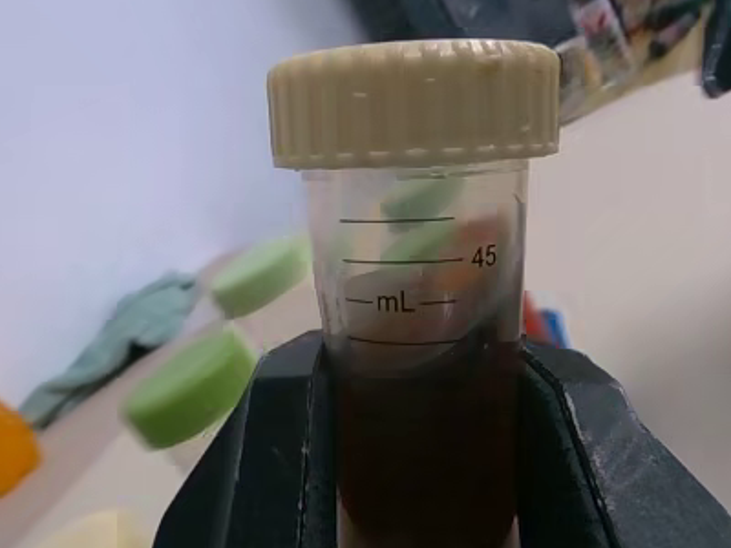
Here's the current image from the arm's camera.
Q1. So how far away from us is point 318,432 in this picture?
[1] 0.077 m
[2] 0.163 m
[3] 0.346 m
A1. 1

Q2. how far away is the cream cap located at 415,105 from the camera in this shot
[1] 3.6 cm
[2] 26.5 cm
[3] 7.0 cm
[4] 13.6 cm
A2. 3

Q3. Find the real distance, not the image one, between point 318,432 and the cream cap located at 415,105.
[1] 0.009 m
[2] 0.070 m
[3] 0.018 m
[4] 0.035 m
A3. 4

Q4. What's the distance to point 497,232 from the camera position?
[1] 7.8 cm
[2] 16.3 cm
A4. 1

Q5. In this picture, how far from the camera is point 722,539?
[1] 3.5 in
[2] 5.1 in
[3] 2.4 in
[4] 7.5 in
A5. 3

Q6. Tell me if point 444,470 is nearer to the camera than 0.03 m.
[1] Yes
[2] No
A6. 2

